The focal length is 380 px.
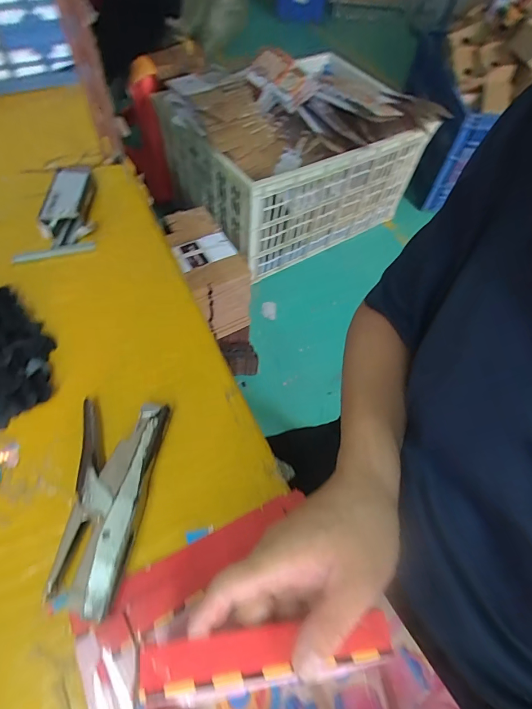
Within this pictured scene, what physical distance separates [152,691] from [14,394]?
307 mm

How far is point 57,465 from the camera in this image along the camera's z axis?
0.37 m

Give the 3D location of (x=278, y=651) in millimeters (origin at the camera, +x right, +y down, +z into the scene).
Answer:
(7, 178, 230)

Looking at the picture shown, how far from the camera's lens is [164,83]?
131.3 cm

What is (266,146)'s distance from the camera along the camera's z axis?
1265 millimetres

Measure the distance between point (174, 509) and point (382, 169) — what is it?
4.596ft

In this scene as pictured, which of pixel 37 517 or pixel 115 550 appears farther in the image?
pixel 37 517

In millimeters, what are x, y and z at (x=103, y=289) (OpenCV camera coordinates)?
(-210, -84, 496)

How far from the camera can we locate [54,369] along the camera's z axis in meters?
0.43

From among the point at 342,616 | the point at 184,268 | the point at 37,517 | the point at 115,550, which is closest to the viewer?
the point at 342,616

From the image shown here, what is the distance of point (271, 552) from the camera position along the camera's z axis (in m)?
0.23

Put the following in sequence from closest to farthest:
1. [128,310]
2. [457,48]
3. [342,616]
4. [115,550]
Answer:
[342,616] → [115,550] → [128,310] → [457,48]

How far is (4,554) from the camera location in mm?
332

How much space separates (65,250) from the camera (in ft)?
1.70

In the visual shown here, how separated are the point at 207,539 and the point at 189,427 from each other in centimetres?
11.0

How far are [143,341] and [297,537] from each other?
313mm

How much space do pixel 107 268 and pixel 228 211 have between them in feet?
2.79

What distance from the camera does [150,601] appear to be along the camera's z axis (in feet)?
1.02

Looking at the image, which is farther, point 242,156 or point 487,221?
point 242,156

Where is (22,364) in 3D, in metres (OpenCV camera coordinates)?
(-0.264, 0.011, 0.416)

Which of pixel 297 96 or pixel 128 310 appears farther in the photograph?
pixel 297 96

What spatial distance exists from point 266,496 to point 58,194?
0.50 m

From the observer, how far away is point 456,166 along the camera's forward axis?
1.57 m
